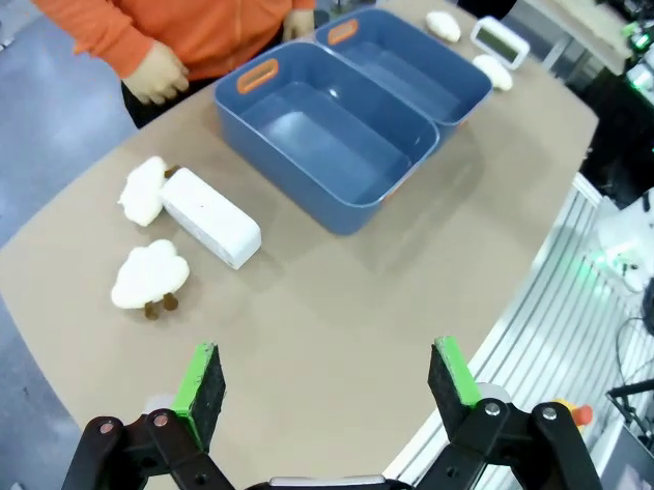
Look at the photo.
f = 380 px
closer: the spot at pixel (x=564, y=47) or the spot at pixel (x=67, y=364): spot at pixel (x=67, y=364)
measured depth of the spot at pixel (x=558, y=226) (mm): 766
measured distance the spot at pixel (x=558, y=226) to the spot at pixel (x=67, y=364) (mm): 973
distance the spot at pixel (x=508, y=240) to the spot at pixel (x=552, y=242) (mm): 289
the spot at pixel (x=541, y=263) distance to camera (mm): 716
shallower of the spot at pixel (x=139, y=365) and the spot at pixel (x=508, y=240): spot at pixel (x=139, y=365)
